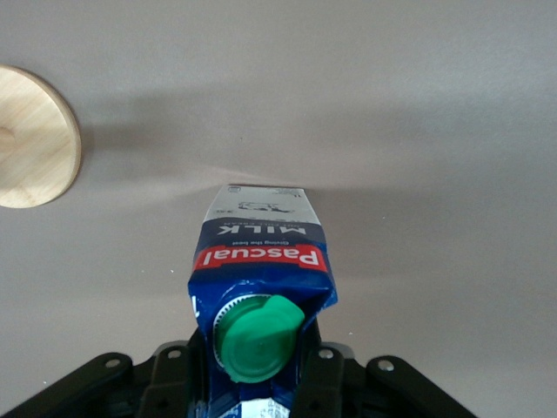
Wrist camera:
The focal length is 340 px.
Q1. Does the surface at [425, 89] or the surface at [164, 391] sit farther from the camera?
A1. surface at [425, 89]

Q2. Work out how far the surface at [426, 84] is from the camera's viewpoint. Answer in mm. Number only.
A2. 283

Q3. How far into the scene is the surface at [100, 374], counting from the camera (mm)? Number only.
A3. 104

Q4. So how far away from us is the surface at [327, 296] in this picture (mm)? Number only.
A4. 127

Q5. the depth at the surface at [36, 215] (mm)? Number only.
A5. 315

